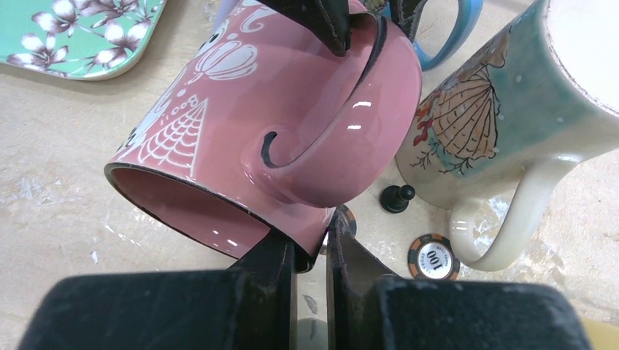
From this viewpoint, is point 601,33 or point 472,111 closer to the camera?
point 601,33

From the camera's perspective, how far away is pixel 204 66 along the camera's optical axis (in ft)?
0.36

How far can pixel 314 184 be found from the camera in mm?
86

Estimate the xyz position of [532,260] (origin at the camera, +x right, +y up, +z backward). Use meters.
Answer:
(0.170, -0.064, -0.246)

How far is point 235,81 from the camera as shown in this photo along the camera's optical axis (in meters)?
0.10

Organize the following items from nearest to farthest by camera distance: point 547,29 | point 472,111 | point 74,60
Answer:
point 547,29 → point 472,111 → point 74,60

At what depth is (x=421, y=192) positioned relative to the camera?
0.785ft

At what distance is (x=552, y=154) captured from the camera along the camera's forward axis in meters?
0.14

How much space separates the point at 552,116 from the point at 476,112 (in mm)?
36

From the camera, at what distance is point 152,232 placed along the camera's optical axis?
21.5 cm

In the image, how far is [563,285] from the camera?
24.4cm

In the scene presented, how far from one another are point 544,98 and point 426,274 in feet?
0.48

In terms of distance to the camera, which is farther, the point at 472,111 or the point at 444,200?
the point at 444,200

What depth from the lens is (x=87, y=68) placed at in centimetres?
23.4

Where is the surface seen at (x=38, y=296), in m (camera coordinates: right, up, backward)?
(-0.174, -0.073, -0.196)

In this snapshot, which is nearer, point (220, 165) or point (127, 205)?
point (220, 165)

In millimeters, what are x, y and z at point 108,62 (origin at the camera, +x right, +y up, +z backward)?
(-157, 89, -237)

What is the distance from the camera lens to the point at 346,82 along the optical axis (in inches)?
3.99

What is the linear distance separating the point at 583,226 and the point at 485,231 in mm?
89

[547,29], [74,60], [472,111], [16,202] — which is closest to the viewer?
[547,29]

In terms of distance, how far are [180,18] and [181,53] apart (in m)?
0.03

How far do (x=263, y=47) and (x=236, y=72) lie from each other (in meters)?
0.01

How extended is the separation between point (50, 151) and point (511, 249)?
0.993 feet
